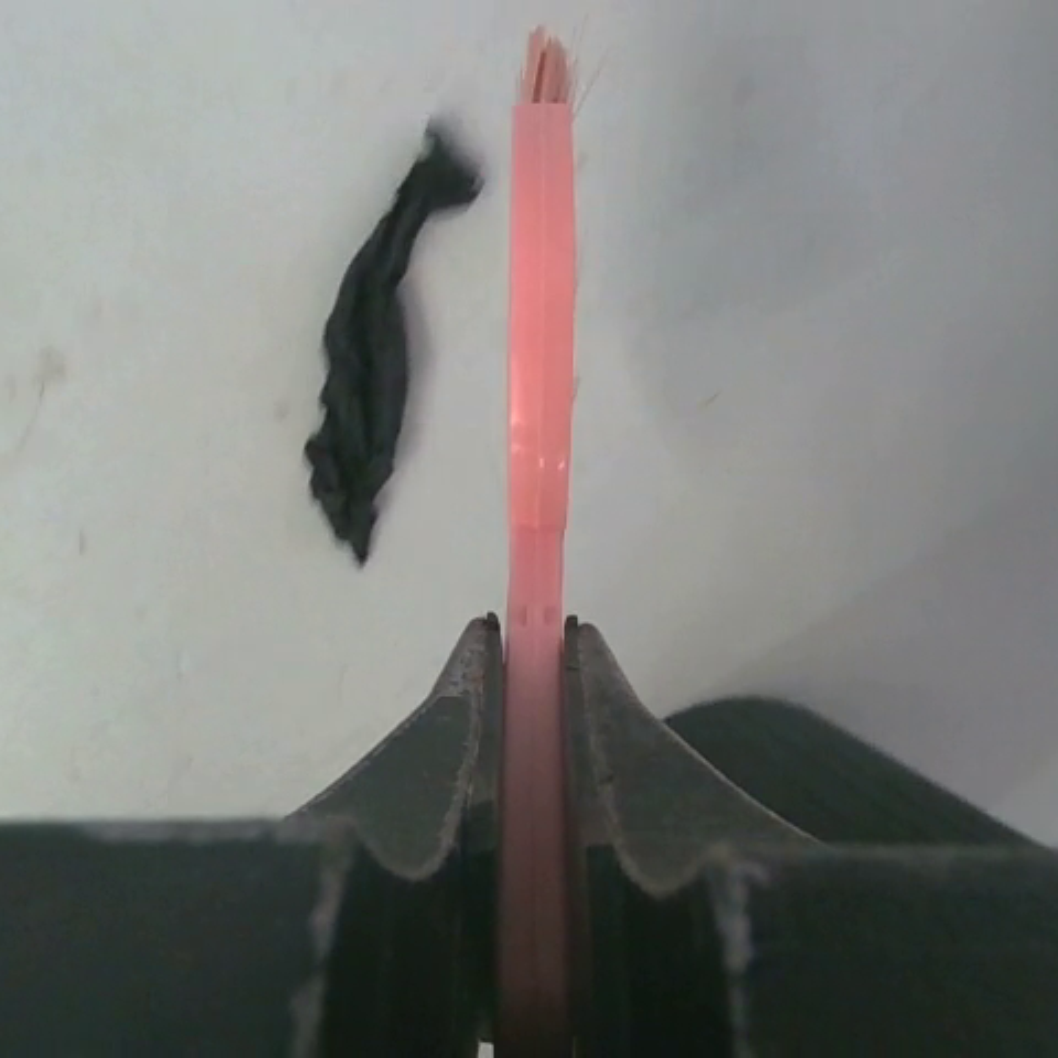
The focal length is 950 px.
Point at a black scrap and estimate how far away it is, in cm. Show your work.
Location: (364, 331)
Opposite edges: (324, 512), (441, 133)
Span in the image = sqrt((441 - 324)**2 + (512 - 133)**2) = 397 px
Real span ~ 13.3 cm
Depth = focal length * real span / span in the image = 950 * 13.3 / 397 = 31.8 cm
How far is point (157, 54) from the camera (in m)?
0.28
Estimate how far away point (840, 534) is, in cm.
42.1
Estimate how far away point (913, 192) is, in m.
0.39
